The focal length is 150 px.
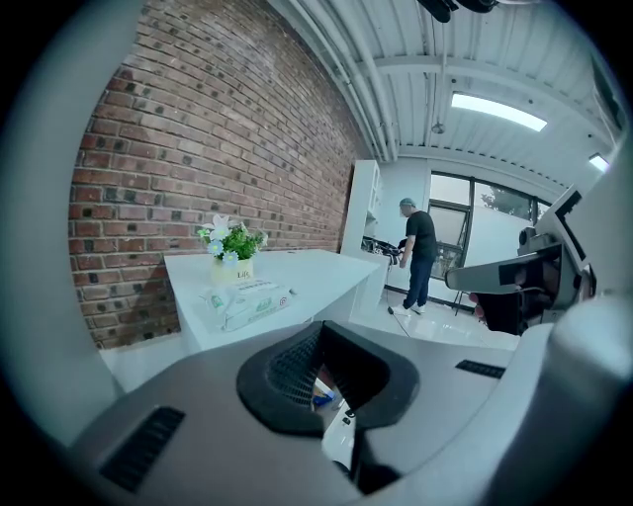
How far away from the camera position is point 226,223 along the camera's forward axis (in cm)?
33.9

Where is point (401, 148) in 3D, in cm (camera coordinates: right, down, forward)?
(159.5, -200.8, 233.7)

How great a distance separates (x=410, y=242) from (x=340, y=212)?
89.8 centimetres

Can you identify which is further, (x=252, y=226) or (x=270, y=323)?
(x=252, y=226)

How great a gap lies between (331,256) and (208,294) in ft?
3.197

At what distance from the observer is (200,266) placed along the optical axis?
0.458 metres

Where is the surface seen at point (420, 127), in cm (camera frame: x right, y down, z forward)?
(165.4, -201.7, 171.4)

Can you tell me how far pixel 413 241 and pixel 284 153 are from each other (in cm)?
158.7

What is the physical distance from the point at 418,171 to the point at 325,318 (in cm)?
305.6

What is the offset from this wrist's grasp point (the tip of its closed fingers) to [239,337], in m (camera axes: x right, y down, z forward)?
(-0.136, 0.086, 0.098)

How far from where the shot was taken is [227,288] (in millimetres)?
271

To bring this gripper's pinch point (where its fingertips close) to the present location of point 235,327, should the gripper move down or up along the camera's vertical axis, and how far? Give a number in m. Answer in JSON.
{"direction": "down", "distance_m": 0.076}

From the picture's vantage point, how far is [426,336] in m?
1.308

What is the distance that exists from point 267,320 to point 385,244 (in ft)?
5.718

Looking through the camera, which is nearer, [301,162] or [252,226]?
[252,226]

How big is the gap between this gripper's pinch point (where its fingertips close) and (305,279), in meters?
0.450

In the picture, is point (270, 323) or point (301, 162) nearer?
point (270, 323)

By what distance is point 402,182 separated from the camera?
8.140ft

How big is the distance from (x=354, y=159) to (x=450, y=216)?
7.637 feet

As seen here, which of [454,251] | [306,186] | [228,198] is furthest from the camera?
[454,251]

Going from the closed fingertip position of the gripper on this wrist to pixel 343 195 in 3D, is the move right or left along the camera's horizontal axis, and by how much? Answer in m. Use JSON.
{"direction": "right", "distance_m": 0.296}

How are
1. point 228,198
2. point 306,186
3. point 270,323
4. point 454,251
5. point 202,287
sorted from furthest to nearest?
1. point 454,251
2. point 306,186
3. point 228,198
4. point 202,287
5. point 270,323

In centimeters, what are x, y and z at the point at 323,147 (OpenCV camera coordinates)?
(4.8, -93.6, 117.7)

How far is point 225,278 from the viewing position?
1.154ft

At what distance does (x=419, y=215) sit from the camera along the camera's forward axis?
151.3 centimetres

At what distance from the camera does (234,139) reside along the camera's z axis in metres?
0.572

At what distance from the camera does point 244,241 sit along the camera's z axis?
1.251 ft
